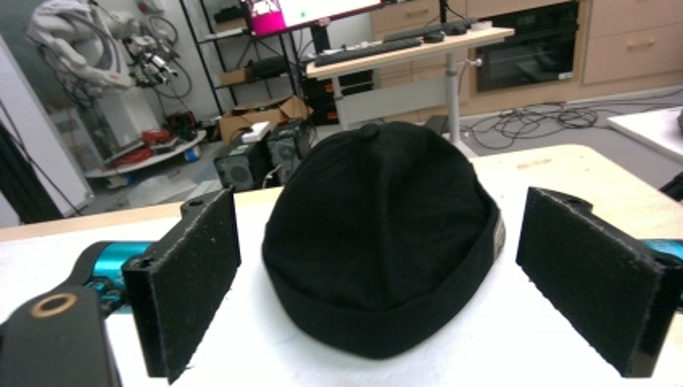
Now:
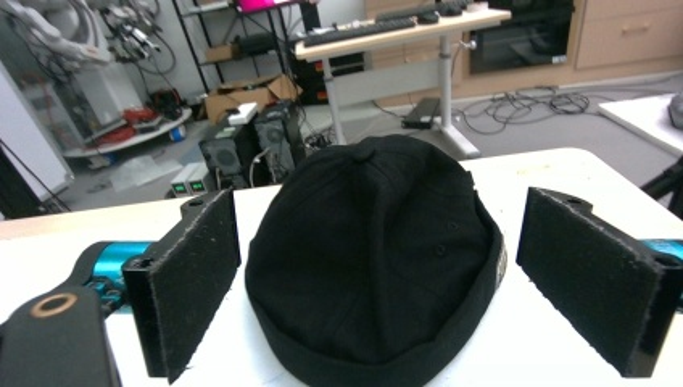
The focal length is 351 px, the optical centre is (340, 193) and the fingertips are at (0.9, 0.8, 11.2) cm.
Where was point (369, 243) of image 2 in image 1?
[375, 208]
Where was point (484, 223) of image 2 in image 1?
[482, 199]
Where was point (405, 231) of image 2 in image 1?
[408, 204]
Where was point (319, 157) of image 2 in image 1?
[329, 140]
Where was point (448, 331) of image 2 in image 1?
[448, 285]
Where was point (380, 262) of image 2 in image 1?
[385, 223]
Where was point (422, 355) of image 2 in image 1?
[425, 304]
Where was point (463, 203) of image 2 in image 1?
[462, 182]
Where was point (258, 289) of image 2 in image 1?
[274, 257]
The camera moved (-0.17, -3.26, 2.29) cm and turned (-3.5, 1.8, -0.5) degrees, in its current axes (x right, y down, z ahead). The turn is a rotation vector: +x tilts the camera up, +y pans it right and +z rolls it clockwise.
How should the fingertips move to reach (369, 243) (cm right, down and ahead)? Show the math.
Match in image 1: (375, 208)
Lens distortion: small
With the camera's turn undone = (375, 208) rotated by (3.5, -1.8, 0.5) degrees = (364, 187)
Shift in y = 187 - 243 = -56 px
Pixels from centre = 187 - 193 = -6 px
Depth = (focal length × move down - pixels from centre × move ahead) / shift = (351 × (-3.26) - (-6) × 2.29) / (-56) = (-1144.26 - (-13.74)) / (-56) = -1130.52 / (-56) = 20.2 cm
Right of the camera = (x - centre x) × depth / focal length = (369 - 340) × 20.2 / 351 = 1.7 cm
Down from the camera = (y - centre y) × depth / focal length = (243 - 193) × 20.2 / 351 = 2.9 cm
Offset = (right, down, depth) - fingertips = (1.7, 2.9, 20.2) - (0.9, 0.8, 11.2) = (0.8, 2.1, 9.0) cm
Would closing now pinch that exact spot? no
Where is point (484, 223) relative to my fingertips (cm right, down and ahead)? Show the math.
Match in image 1: (482, 199)
Lens distortion: small
With the camera's turn undone = (482, 199) rotated by (3.5, -1.8, 0.5) degrees = (469, 179)
Shift in y = 179 - 223 = -44 px
Pixels from centre = 179 - 193 = -14 px
Depth = (focal length × move down - pixels from centre × move ahead) / shift = (351 × (-3.26) - (-14) × 2.29) / (-44) = (-1144.26 - (-32.06)) / (-44) = -1112.2 / (-44) = 25.3 cm
Right of the camera = (x - centre x) × depth / focal length = (484 - 340) × 25.3 / 351 = 10.4 cm
Down from the camera = (y - centre y) × depth / focal length = (223 - 193) × 25.3 / 351 = 2.2 cm
Offset = (right, down, depth) - fingertips = (10.4, 2.2, 25.3) - (0.9, 0.8, 11.2) = (9.5, 1.4, 14.1) cm
Would closing now pinch that exact spot? no
